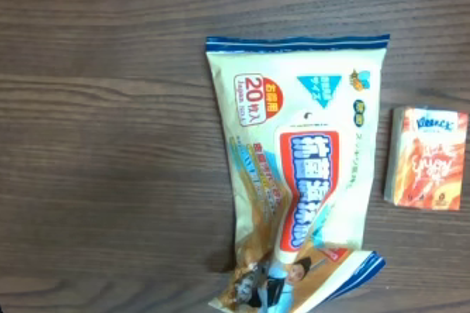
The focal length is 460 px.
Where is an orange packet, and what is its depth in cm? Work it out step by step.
Location: (424, 181)
Edges: (421, 207), (431, 110)
Size in the image = sqrt((431 - 421)^2 + (207 - 110)^2) = 98 px
Physical size ≈ 7.2 cm
Depth = focal length * physical size / size in the image = 460 * 7.2 / 98 = 33.8 cm
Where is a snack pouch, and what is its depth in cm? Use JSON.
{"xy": [296, 83], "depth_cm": 32.7}
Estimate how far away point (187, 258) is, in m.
0.367
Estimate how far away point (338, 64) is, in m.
0.334
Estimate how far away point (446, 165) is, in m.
0.339
